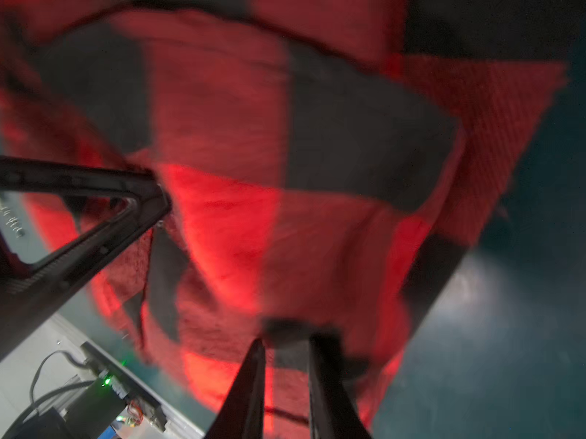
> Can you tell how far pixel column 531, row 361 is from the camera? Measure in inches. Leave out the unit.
3.5
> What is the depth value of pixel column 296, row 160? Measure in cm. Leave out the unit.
6.7
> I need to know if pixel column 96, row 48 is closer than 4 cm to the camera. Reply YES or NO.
NO.
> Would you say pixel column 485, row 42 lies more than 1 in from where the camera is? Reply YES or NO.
YES.
